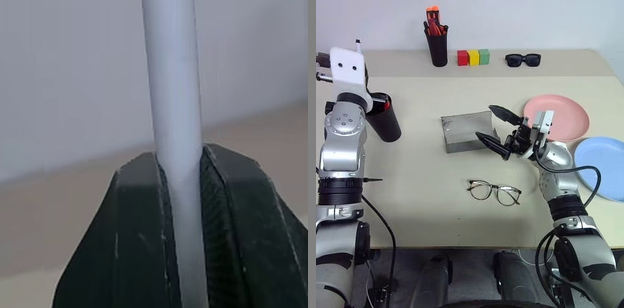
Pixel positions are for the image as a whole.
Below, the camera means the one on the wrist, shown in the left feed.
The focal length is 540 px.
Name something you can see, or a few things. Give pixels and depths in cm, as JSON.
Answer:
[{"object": "slim white-bodied marker", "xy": [172, 103], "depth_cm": 9.8}]

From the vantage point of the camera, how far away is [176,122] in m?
0.10

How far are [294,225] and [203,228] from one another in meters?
0.02

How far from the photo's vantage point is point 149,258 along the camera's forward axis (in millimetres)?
68

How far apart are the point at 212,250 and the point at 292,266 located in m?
0.02

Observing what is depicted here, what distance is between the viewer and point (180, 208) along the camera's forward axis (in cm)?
9.4

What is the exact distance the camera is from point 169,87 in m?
0.10

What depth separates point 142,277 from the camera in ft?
0.21

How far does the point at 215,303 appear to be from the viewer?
8.2 cm

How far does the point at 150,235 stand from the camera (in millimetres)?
71

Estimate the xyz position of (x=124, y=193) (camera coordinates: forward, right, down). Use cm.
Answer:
(8.0, -0.4, 0.6)

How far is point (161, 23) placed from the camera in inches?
3.73

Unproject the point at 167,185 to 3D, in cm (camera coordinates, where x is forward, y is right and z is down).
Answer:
(8.7, 0.2, 0.5)

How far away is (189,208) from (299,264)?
3.0 centimetres

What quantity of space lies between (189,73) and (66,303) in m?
0.05
